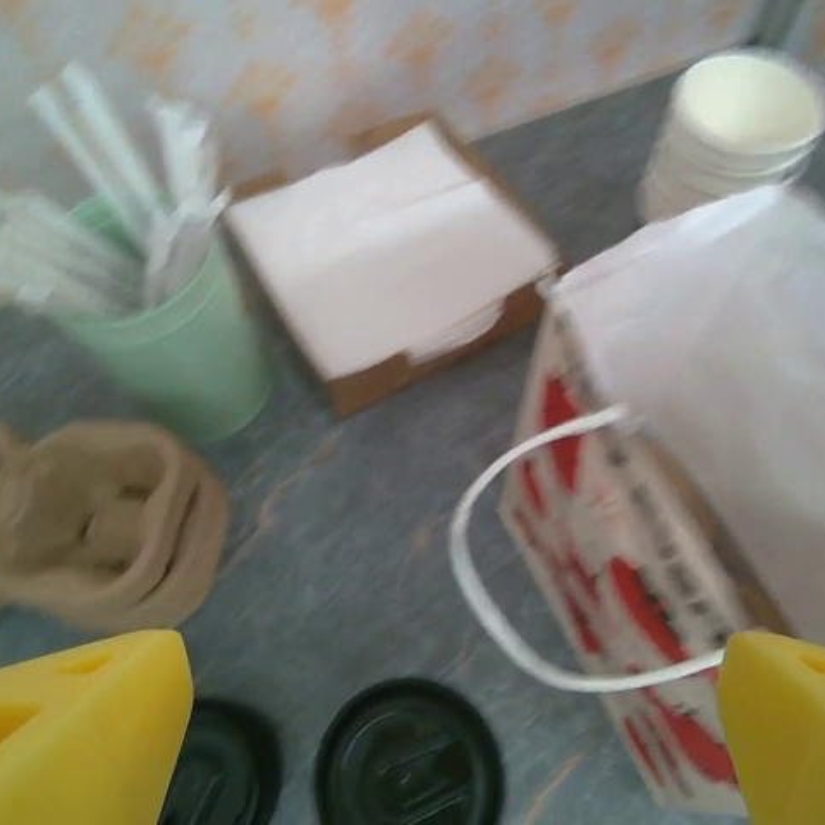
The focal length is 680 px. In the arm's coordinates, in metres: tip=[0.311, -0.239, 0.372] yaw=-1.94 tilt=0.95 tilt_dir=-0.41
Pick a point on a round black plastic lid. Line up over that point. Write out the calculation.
Round black plastic lid: pixel (408, 757)
Spot straight below the gripper: (432, 747)
Error right in the image ≈ -0.011 m
Error up in the image ≈ -0.004 m
Image right, in the arm's axes = (cos(yaw), sin(yaw)) = (cos(-1.94), sin(-1.94)) = (-0.361, -0.933)
Image up, in the arm's axes = (-sin(yaw), cos(yaw)) = (0.933, -0.361)
Move = error right × image right + error up × image up = -0.011 × (-0.361, -0.933) + (-0.004) × (0.933, -0.361) = (0.000, 0.012) m
New position = tip + move = (0.311, -0.239) + (0.000, 0.012) = (0.311, -0.227) m
Distance to move = √(0.000² + 0.012²) = 0.012 m
Lined up before the move (within 0.02 m)? 0.012 < 0.02, so yes
